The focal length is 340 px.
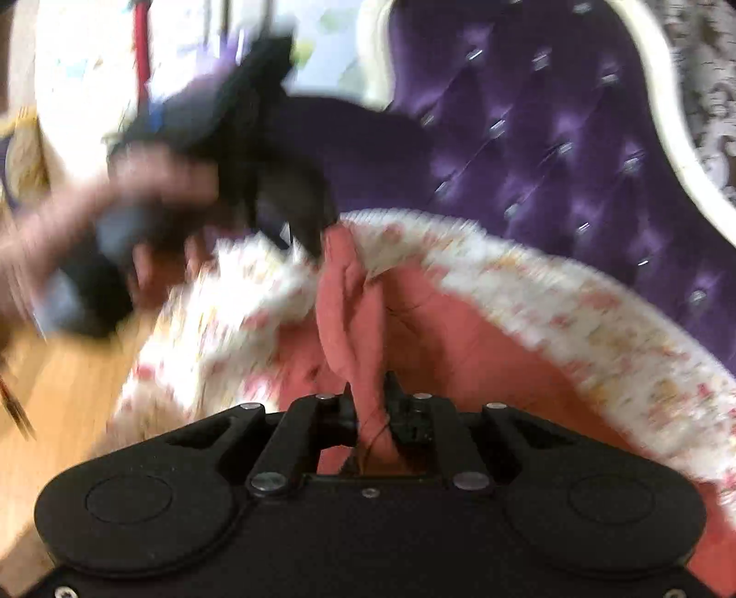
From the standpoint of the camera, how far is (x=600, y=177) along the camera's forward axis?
1.167ft

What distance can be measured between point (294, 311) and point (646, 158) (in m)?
0.465

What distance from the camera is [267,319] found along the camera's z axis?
0.942ft

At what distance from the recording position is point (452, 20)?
364 millimetres

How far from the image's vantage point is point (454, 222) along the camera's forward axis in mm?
493

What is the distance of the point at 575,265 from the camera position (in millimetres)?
384

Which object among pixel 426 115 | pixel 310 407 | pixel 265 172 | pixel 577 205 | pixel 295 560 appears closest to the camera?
pixel 295 560

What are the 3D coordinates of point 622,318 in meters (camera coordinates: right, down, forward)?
(0.275, 0.025, 0.301)

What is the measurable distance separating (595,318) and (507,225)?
0.212 metres

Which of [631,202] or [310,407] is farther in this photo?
[631,202]

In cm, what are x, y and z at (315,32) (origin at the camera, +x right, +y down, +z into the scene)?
(-10.1, -45.7, 45.0)

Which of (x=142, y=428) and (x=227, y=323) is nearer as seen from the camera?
(x=142, y=428)

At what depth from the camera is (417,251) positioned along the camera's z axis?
0.395 metres

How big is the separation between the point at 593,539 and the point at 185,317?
0.346 m

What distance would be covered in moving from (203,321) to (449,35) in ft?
1.632

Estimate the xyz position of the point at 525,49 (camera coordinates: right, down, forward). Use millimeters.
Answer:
(212, -345, 345)

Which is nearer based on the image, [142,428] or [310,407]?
[310,407]

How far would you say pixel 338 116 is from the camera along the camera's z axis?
0.425 m

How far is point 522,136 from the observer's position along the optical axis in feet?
1.333

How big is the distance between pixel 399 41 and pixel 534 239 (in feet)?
1.200

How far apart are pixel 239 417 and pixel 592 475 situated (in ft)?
0.268

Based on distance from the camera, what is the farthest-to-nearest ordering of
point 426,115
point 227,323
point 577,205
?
point 426,115 → point 577,205 → point 227,323

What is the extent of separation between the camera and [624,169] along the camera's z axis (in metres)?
0.329
